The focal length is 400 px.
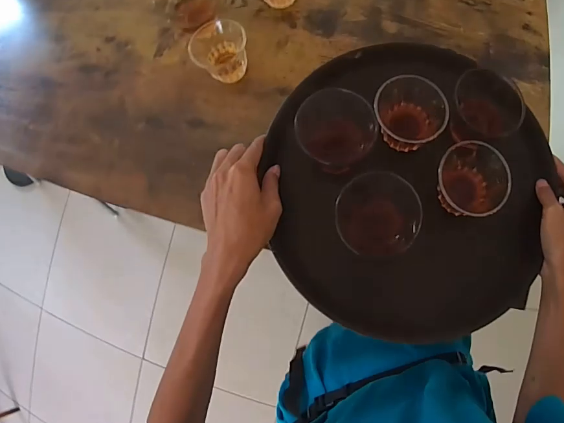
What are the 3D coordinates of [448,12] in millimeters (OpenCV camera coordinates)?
(229, -272, 461)

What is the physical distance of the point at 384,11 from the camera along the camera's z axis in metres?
0.472

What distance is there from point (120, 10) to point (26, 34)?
0.223 metres

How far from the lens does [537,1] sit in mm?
441

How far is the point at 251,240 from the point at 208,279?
0.184 ft

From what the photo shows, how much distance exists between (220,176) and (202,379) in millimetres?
208

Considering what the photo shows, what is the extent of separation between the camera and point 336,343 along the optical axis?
1.957 feet

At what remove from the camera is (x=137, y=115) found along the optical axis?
499mm

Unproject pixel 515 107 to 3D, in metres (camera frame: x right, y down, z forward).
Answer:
(0.266, -0.116, 0.384)

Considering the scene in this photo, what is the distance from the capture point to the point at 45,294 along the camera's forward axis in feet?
5.433

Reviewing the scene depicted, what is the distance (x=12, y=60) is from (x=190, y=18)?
0.390 meters

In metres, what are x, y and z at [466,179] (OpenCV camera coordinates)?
(0.200, -0.034, 0.396)

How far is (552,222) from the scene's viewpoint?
1.132 feet

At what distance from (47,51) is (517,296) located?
799 mm

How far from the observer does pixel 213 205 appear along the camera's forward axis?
39.1 centimetres

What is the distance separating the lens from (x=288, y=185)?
0.430m

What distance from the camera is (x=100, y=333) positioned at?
154.3 cm
